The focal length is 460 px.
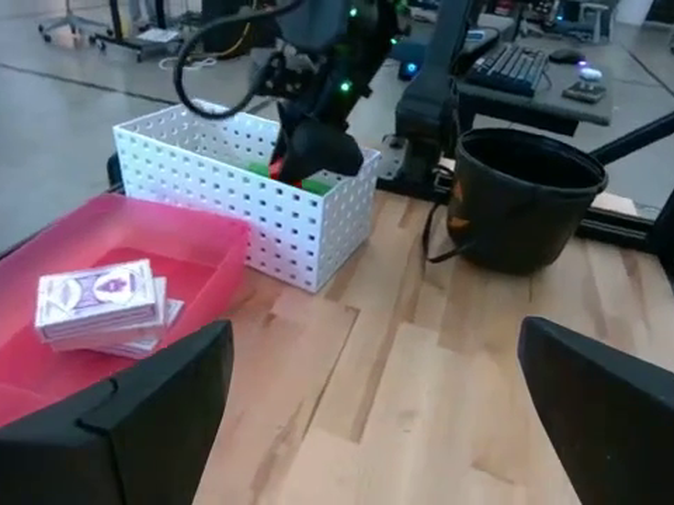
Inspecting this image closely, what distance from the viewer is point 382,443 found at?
0.37 m

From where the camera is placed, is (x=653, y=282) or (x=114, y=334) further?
(x=653, y=282)

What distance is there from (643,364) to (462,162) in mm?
473

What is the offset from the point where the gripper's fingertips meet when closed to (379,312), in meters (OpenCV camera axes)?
(0.036, 0.045, 0.386)

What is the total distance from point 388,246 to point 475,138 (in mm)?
178

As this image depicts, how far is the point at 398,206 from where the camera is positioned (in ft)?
2.25

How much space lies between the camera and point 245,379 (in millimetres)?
406

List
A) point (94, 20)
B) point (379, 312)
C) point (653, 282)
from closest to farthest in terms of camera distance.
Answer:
point (379, 312), point (653, 282), point (94, 20)

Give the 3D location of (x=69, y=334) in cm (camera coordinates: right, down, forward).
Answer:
(-22.2, 6.8, 37.5)

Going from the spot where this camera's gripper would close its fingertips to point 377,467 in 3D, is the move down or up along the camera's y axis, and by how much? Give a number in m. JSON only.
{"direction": "down", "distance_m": 0.147}

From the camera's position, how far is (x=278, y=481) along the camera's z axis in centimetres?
33.3

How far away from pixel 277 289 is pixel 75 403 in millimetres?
444

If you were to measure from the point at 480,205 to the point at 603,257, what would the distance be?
23.8 centimetres

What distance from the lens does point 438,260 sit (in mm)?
555

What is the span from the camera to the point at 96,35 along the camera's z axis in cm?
426.0

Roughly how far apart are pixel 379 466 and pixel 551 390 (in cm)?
29.1

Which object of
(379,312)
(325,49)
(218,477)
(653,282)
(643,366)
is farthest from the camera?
(653,282)

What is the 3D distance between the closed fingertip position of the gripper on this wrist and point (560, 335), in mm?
39

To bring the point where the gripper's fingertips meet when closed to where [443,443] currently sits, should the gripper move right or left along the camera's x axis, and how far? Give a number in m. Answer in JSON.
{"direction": "right", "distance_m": 0.076}

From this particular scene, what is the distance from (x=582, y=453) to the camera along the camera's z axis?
84 mm

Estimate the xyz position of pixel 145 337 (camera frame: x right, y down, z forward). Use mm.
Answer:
(-169, 75, 400)

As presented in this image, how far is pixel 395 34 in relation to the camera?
42.7 centimetres

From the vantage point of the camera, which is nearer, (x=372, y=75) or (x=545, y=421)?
(x=545, y=421)

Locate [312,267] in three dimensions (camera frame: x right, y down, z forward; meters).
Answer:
(-0.026, 0.016, 0.487)

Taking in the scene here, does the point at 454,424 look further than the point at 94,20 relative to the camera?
No

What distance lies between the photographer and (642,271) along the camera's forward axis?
0.61 metres

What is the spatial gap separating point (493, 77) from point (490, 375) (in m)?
0.82
